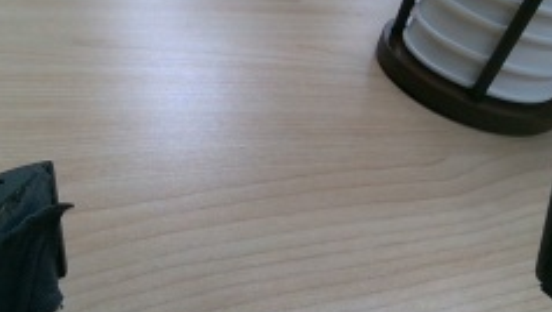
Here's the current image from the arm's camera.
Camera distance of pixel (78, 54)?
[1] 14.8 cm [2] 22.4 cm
2
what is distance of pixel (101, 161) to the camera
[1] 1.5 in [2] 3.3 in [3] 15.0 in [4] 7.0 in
4
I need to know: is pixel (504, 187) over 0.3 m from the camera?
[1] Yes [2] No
2
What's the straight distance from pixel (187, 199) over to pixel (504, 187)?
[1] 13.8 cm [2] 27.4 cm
1
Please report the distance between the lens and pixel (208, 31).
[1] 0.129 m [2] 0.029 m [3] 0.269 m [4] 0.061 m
3
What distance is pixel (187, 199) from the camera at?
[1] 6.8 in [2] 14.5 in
1
